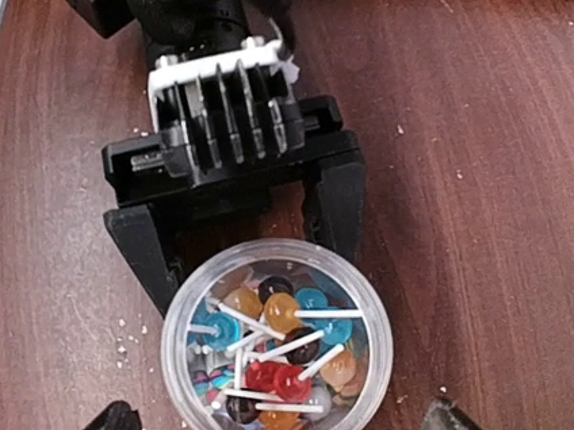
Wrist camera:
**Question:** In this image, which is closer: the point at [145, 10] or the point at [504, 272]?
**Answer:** Closer: the point at [145, 10]

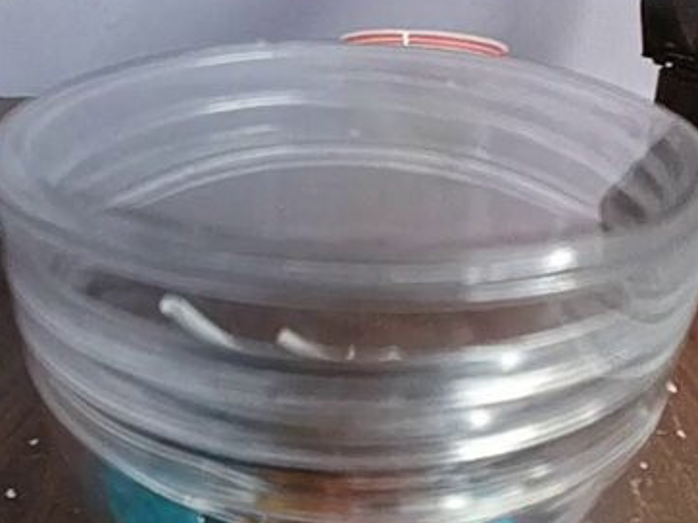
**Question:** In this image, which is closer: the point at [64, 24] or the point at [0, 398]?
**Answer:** Closer: the point at [0, 398]

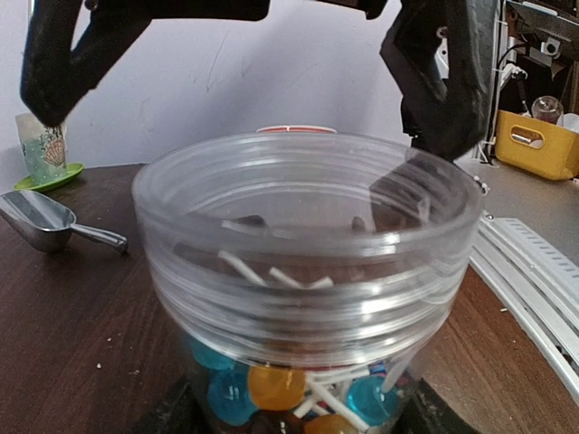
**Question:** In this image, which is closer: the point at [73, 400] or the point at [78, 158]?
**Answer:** Closer: the point at [73, 400]

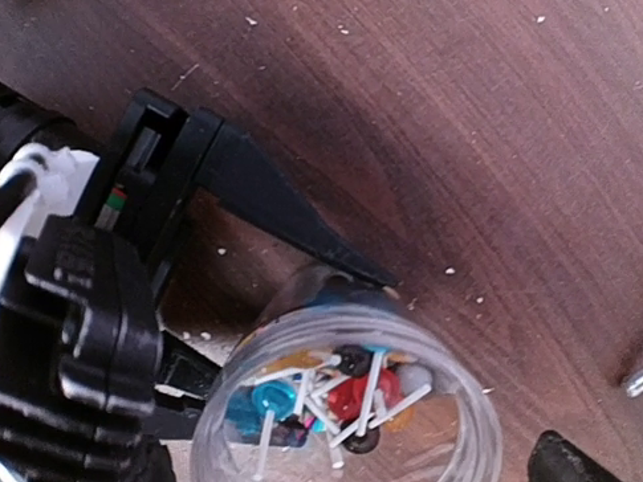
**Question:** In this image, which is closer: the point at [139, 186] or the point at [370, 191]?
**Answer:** Closer: the point at [139, 186]

